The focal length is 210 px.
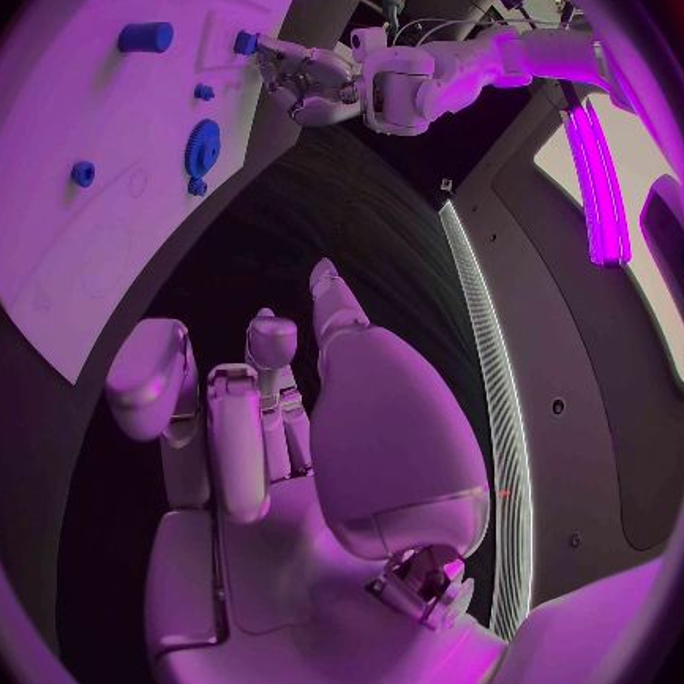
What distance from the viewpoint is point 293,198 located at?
1.023 m

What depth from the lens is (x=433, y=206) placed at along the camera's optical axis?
2914 mm

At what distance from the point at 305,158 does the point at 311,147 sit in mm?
275

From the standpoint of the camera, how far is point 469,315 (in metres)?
1.786

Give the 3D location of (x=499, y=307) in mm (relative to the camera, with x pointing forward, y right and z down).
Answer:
(1543, 1350, -245)

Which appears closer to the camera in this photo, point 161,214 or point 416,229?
point 161,214

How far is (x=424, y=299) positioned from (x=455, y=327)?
0.362 metres

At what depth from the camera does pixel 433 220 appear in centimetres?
251.3

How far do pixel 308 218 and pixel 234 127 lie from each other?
2.709ft

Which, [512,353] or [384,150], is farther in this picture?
[384,150]

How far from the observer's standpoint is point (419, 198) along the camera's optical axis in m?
2.617

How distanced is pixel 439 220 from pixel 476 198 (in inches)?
23.53

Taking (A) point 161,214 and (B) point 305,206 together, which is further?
(B) point 305,206

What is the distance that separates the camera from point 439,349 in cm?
121.2

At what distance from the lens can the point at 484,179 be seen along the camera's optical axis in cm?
222.8

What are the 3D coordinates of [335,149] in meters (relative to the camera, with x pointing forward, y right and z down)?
(1.761, -0.036, -1.498)

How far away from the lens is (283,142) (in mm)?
501

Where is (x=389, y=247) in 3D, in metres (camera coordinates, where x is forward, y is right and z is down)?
(1.376, 0.323, -0.512)

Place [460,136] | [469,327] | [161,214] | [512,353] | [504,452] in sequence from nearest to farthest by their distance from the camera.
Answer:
1. [161,214]
2. [504,452]
3. [512,353]
4. [469,327]
5. [460,136]

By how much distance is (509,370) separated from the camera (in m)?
1.254

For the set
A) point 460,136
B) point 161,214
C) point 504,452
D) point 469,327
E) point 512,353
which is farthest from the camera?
point 460,136

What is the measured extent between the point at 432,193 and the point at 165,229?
3.544 m

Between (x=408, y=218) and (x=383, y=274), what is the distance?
105.2 centimetres
